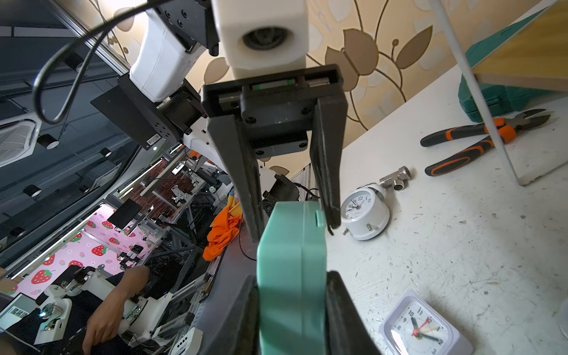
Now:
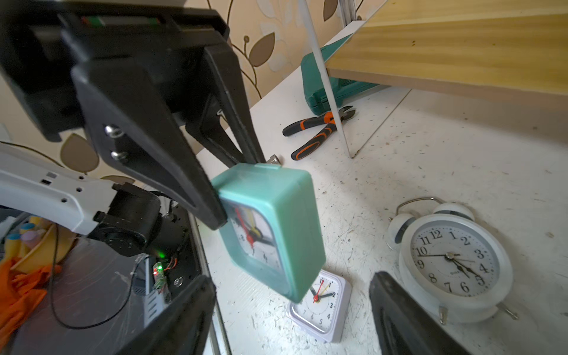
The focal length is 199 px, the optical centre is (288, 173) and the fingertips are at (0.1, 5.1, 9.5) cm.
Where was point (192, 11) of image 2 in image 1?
[312, 70]
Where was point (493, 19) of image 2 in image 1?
out of view
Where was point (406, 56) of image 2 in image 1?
out of view
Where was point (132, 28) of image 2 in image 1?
[273, 89]
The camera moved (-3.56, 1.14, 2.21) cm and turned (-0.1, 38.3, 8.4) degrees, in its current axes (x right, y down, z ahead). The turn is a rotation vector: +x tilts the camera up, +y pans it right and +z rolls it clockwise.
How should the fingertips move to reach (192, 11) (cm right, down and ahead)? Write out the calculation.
Match in image 1: (312, 70)
Lens distortion: small
Without the rotation = (312, 70) rotated by (0.1, -38.3, -8.4) degrees = (146, 58)
Disparity in y = 58 - 11 = 47 px
Pixels from centre = 58 - 173 = -115 px
Depth = (focal length · move down - pixels from centre · move ahead) / disparity = (199 · 1.14 - (-115) · 2.21) / 47 = (226.86 - (-254.15)) / 47 = 481.01 / 47 = 10.2 cm
Right of the camera ≈ -5.0 cm
Down from the camera ≈ -7.8 cm
Offset = (right, down, depth) - fingertips = (-5.0, -7.8, 10.2) - (0.1, 5.1, 9.5) = (-5.1, -12.9, 0.7) cm
Between the fingers? no
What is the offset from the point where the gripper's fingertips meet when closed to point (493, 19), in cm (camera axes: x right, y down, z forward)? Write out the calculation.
Match in image 1: out of view, so can't triangulate
Depth ≈ 15.7 cm
Right of the camera ≈ 16.2 cm
Down from the camera ≈ -11.4 cm
Offset = (right, down, depth) - fingertips = (16.2, -11.4, 15.7) - (0.1, 5.1, 9.5) = (16.1, -16.5, 6.2) cm
Between the fingers? no
